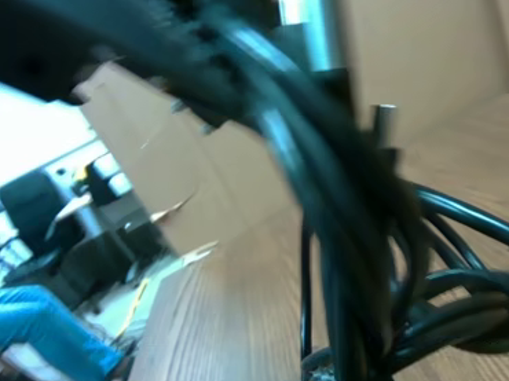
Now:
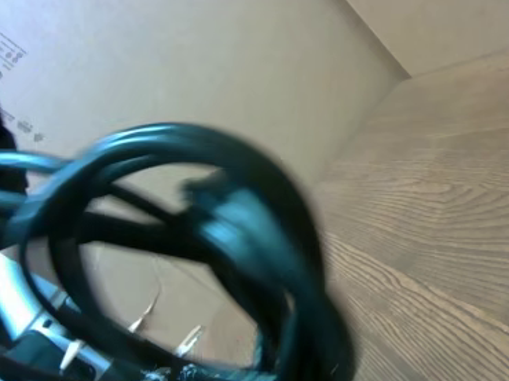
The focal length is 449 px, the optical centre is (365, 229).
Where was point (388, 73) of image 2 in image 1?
[500, 80]
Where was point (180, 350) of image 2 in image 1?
[191, 257]
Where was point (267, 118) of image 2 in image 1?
[367, 73]
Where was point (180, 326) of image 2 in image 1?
[200, 235]
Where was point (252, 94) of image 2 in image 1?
[364, 43]
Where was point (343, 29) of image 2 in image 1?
[478, 18]
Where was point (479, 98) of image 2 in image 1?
out of view
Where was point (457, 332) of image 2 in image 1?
out of view
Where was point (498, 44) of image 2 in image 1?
out of view
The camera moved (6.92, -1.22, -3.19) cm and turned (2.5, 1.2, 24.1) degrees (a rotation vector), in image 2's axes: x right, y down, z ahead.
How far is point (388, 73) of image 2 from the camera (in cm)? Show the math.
In image 1: (500, 80)
Lens distortion: small
Corrected for the turn = (500, 80) rotated by (-2.5, -1.2, -24.1) degrees = (421, 62)
Disparity in x = 421 - 388 = 33 px
Pixels from centre = 421 - 365 = 56 px
Depth = (focal length · move right - pixels from centre · move ahead) / disparity = (449 · 6.92 - 56 · (-3.19)) / 33 = (3107.08 - (-178.64)) / 33 = 3285.72 / 33 = 99.6 cm
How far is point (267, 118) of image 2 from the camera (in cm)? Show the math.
In image 1: (367, 73)
Lens distortion: small
Corrected for the turn = (367, 73) rotated by (-2.5, -1.2, -24.1) degrees = (299, 108)
Disparity in x = 299 - 267 = 32 px
Pixels from centre = 299 - 365 = -66 px
Depth = (focal length · move right - pixels from centre · move ahead) / disparity = (449 · 6.92 - (-66) · (-3.19)) / 32 = (3107.08 - 210.54) / 32 = 2896.54 / 32 = 90.5 cm
